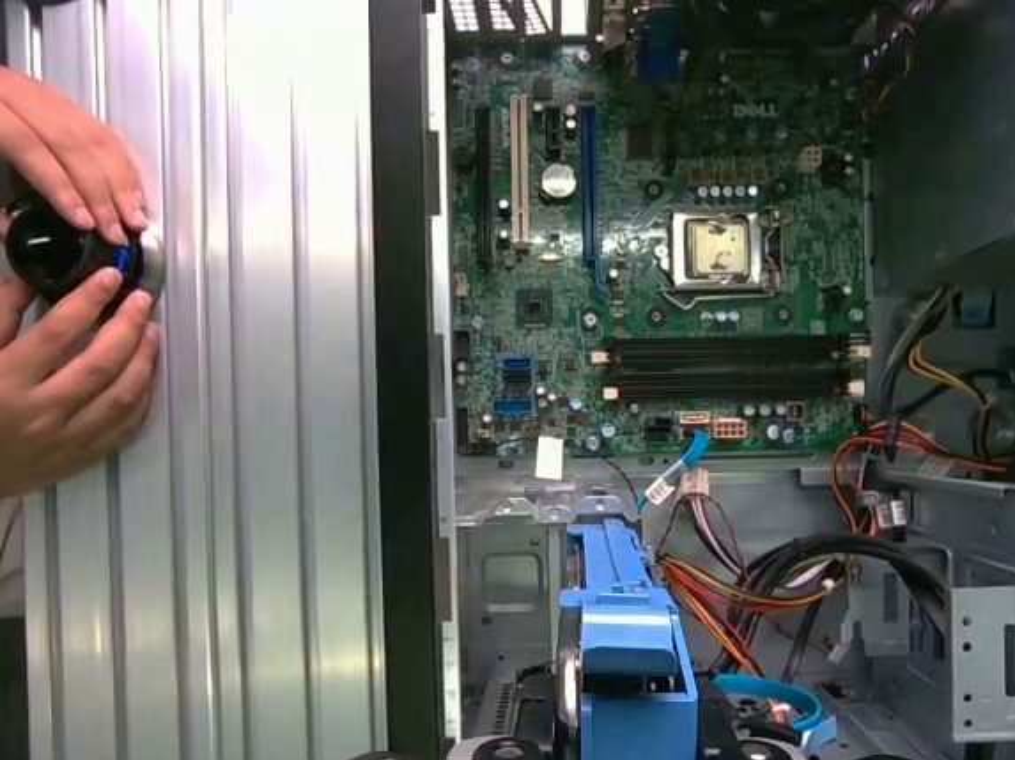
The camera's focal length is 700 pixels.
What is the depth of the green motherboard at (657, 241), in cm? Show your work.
Physical size ~ 22.0 cm
Endpoints: (656, 82), (660, 453)
Size in pixels = sqrt((660 - 656)**2 + (453 - 82)**2) = 371 px
Distance from the camera = focal length * physical size / size in pixels = 700 * 22.0 / 371 = 41.5 cm
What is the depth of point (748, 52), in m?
0.412
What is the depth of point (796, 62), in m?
0.411
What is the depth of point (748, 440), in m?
0.416
